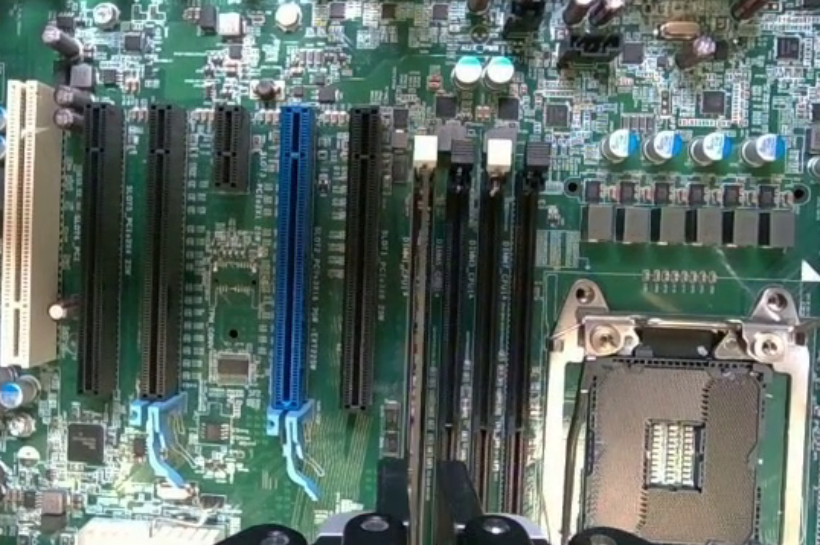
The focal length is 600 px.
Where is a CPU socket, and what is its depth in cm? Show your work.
Location: (682, 436)
Edge pixels: (545, 416), (805, 427)
Apparent size = √((805 − 545)² + (427 − 416)²) = 260 px
Real size ≈ 7.7 cm
Depth = focal length × real size ÷ apparent size = 600 × 7.7 ÷ 260 = 17.8 cm
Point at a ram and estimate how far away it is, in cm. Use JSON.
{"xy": [418, 321], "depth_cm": 18.2}
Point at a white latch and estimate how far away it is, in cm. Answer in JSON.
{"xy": [422, 152], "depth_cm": 16.6}
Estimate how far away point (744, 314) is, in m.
0.18
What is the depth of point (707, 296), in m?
0.18
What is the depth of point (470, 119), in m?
0.18
